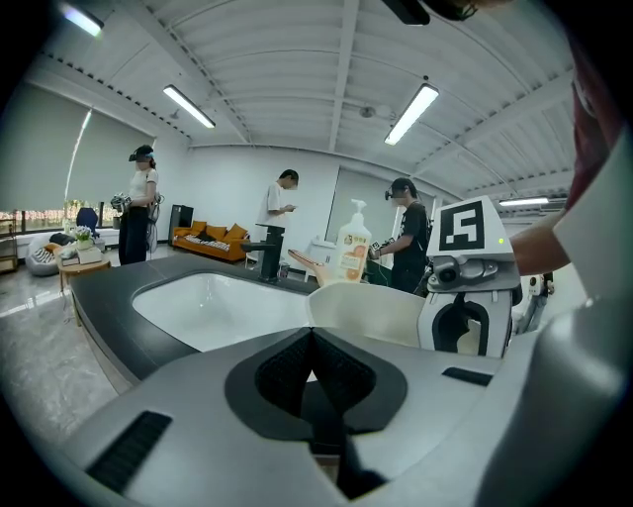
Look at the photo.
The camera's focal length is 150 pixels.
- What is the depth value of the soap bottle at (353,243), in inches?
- 16.7 inches
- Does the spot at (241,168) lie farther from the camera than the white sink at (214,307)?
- yes
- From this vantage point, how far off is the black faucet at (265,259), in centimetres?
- 46.7 centimetres
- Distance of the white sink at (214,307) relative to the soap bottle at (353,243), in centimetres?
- 45.4 centimetres
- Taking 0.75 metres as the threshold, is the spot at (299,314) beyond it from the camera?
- no
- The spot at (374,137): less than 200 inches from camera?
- yes
